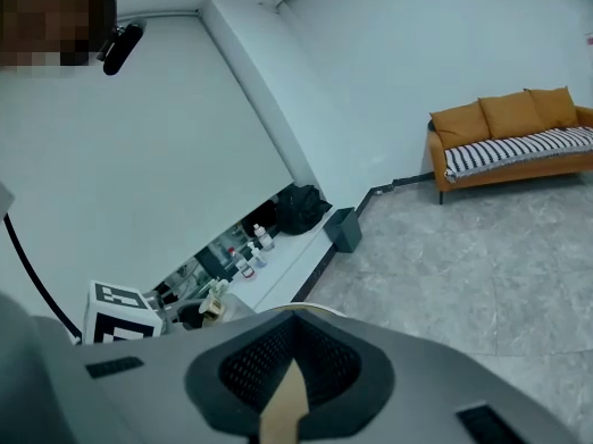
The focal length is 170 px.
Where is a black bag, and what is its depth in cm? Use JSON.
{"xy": [301, 207], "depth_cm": 113.7}
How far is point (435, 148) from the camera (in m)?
1.02
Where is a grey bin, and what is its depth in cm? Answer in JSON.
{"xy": [342, 227], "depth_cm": 125.5}
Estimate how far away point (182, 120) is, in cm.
84.7
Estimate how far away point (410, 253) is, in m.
1.02
